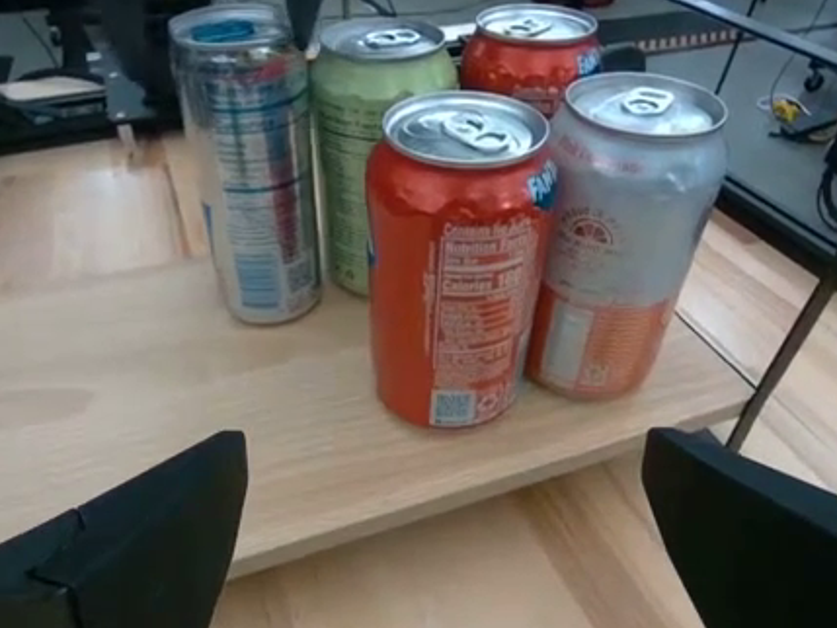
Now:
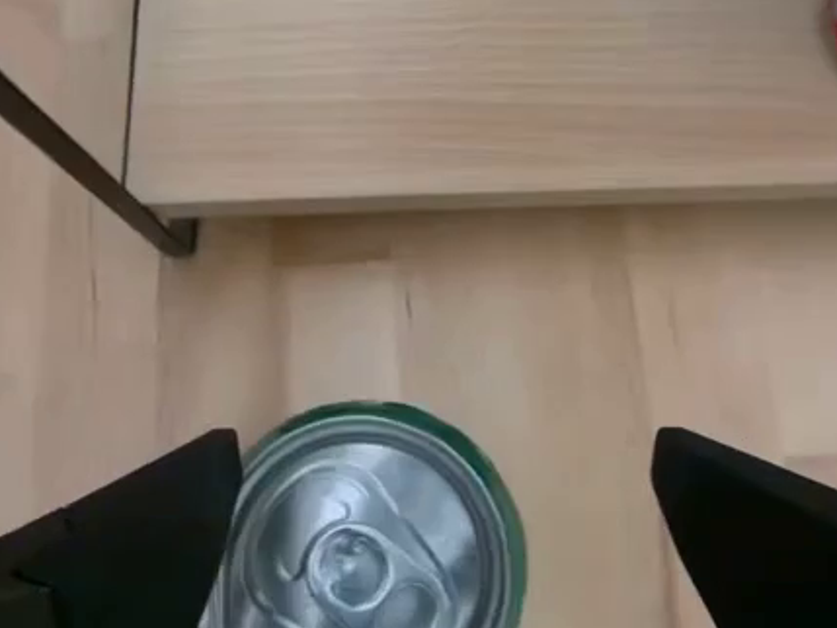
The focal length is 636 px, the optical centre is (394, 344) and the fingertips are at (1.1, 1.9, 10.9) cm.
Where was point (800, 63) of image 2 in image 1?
[370, 423]
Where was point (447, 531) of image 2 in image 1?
out of view
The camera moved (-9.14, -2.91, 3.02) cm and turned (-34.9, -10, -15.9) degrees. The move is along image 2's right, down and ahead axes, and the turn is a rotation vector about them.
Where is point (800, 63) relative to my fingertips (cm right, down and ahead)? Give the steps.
In image 1: (370, 423)
Lens distortion: small
With the camera's turn undone = (370, 423) rotated by (34.9, 10, 15.9) degrees = (524, 18)
Parallax in x = 524 - 800 = -276 px
Pixels from centre = 524 - 394 = 130 px
Depth = (focal length × move right - pixels from centre × move ahead) / parallax = (636 × (-9.14) - 130 × 3.02) / (-276) = (-5813.04 - 392.6) / (-276) = -6205.64 / (-276) = 22.5 cm
Right of the camera ≈ 14.6 cm
Down from the camera ≈ -10.1 cm
From the fingertips = (right, down, depth) - fingertips = (14.6, -10.1, 22.5) - (1.1, 1.9, 10.9) = (13.5, -12.0, 11.6) cm
Between the fingers? no
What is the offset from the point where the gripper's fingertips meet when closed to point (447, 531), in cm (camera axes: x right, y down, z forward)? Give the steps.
In image 1: out of view, so can't triangulate
Depth by eye ≈ 10.9 cm
Right of the camera = (x - centre x) × depth / focal length = (447 - 394) × 10.9 / 636 = 0.9 cm
Down from the camera = (y - centre y) × depth / focal length = (531 - 344) × 10.9 / 636 = 3.2 cm
From the fingertips = (right, down, depth) - fingertips = (0.9, 3.2, 10.9) - (1.1, 1.9, 10.9) = (-0.2, 1.3, 0.0) cm
Between the fingers? maybe
